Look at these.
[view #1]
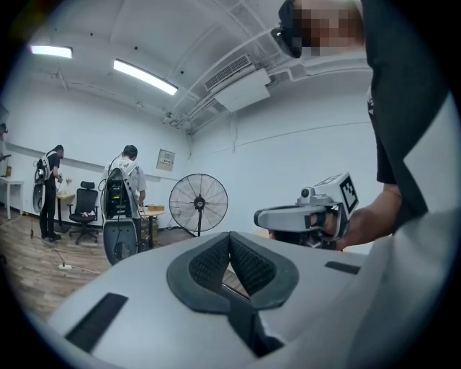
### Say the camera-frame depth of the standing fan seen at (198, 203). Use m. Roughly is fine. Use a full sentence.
The image puts the standing fan seen at (198, 203) at a depth of 1.4 m.

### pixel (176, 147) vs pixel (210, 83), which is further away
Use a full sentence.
Of pixel (176, 147) and pixel (210, 83), the more distant from the viewpoint is pixel (176, 147).

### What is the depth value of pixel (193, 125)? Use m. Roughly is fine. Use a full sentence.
Measured from the camera, pixel (193, 125) is 3.1 m away.

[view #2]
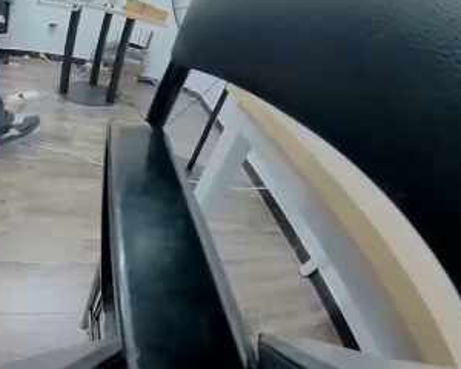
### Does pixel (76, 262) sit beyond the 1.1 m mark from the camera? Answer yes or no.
No

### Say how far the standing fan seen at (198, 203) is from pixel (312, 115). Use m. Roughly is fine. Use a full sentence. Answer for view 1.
The estimated distance from pixel (312, 115) to the standing fan seen at (198, 203) is 2.1 m.

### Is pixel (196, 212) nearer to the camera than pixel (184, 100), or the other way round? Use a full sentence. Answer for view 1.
Looking at pixel (184, 100) and pixel (196, 212), what sits nearer the lens is pixel (196, 212).

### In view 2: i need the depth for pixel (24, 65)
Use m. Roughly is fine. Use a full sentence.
Pixel (24, 65) sits 2.1 m from the camera.

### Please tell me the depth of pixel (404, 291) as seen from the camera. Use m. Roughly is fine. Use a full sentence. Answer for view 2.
The distance between the lens and pixel (404, 291) is 0.2 m.

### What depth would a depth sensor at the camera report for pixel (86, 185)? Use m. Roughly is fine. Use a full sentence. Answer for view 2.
The range from the camera to pixel (86, 185) is 1.1 m.

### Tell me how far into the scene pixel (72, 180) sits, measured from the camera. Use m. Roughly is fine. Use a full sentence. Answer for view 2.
The image puts pixel (72, 180) at a depth of 1.1 m.

